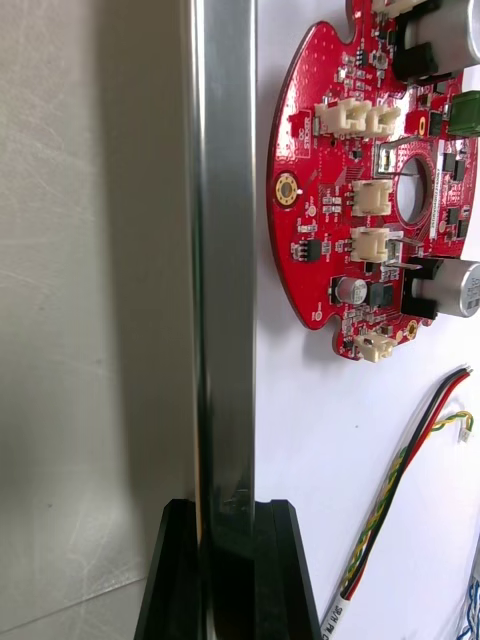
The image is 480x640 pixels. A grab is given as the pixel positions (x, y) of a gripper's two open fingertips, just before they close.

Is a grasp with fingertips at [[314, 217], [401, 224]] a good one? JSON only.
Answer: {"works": true}

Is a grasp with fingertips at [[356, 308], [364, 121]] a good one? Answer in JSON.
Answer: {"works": false, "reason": "blocked"}

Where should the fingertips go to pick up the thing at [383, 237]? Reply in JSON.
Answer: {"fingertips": [[323, 221], [396, 219]]}

